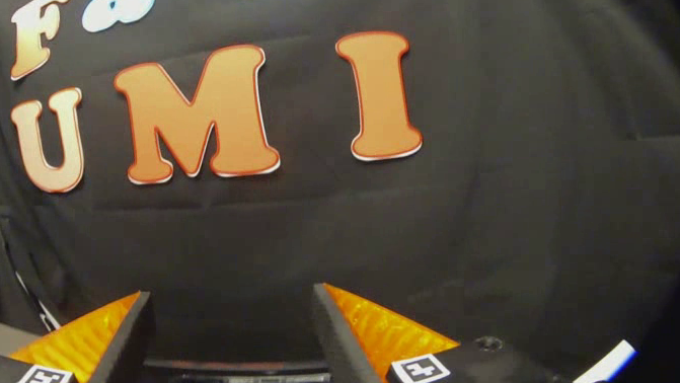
Tell me how far into the scene pixel [157, 154] sits, measured from the camera. Reply in plain English.
Roughly 0.672 meters from the viewpoint.
What's the distance from my viewpoint to pixel [417, 181]? Reply in plain English.
0.768 meters.
For this image, determine the depth of pixel [1, 161]. Reply in plain English.
It's 0.606 meters away.
0.41 meters — is pixel [447, 109] closer than that to the camera? Reply YES or NO.
NO
What's the distance to pixel [307, 166] from the camera position? Reply in plain English.
Approximately 0.727 meters.
What's the depth of pixel [335, 262] in this frame? Reply in plain English.
Somewhere near 0.788 meters.
How much distance separates the camera from pixel [57, 264]? Reply in plain English.
Roughly 0.754 meters from the viewpoint.
